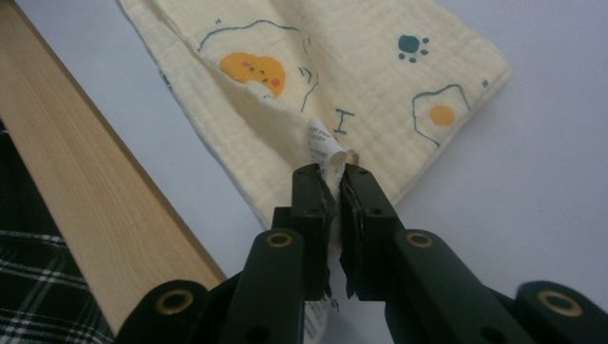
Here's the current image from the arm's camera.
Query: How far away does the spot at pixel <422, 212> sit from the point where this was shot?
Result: 0.131 metres
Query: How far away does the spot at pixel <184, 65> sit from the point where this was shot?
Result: 0.183 metres
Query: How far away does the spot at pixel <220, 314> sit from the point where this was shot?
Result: 0.061 metres
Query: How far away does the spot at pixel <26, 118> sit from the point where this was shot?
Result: 0.187 metres
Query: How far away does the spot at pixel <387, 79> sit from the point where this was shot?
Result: 0.157 metres
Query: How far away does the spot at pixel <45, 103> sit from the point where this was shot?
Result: 0.191 metres
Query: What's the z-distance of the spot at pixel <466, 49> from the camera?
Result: 0.162 metres
